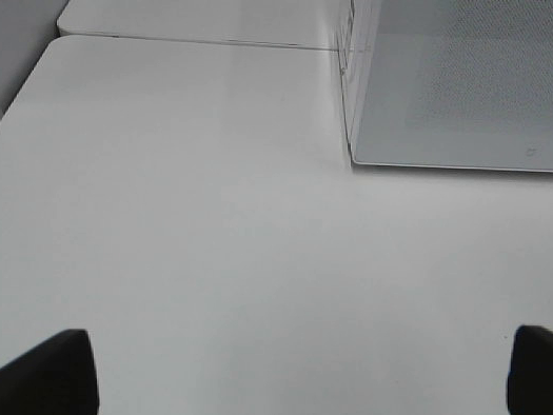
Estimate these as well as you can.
Q: How far does the hand have to reach forward to get level with the microwave at (x=495, y=95) in metres? Reply in plain English.
A: About 0.376 m, forward only.
Q: Up or down, and how much, to bring the fingers in line with the microwave at (x=495, y=95) in the wrist camera picture in metres? Reply in plain English.
A: Estimate: 0.019 m up.
Q: From the jaws, how far left or right is the microwave at (x=495, y=95) in metres? Reply in plain English.
A: Best guess: 0.177 m right.
